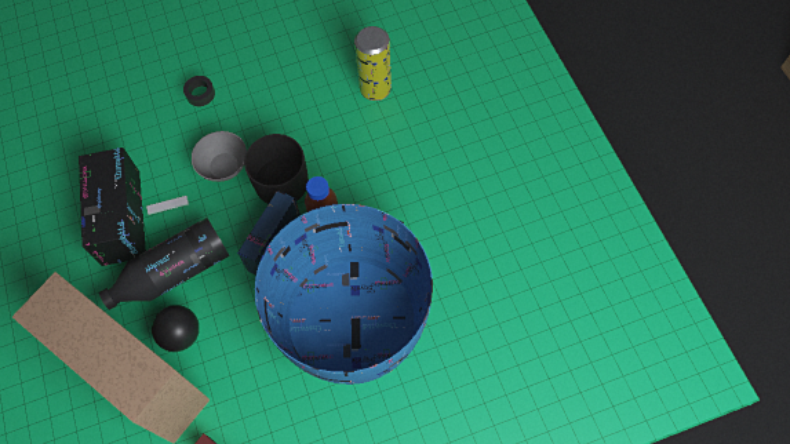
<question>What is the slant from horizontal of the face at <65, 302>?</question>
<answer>0 degrees.</answer>
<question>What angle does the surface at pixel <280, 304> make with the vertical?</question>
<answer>11 degrees.</answer>
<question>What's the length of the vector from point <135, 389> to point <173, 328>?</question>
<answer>151 millimetres.</answer>
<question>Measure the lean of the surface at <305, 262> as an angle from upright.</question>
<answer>12 degrees.</answer>
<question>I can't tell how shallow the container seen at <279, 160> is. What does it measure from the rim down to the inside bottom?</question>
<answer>68 millimetres.</answer>
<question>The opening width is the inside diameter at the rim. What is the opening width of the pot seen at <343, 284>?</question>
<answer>224 millimetres.</answer>
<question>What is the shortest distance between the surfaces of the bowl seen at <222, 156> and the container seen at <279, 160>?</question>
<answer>11 millimetres.</answer>
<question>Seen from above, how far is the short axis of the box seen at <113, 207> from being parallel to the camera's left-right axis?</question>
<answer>10 degrees.</answer>
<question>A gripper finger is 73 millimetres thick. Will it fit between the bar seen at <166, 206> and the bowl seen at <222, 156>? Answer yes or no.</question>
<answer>No.</answer>
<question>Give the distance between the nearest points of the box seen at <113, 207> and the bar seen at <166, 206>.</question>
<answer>8 millimetres.</answer>
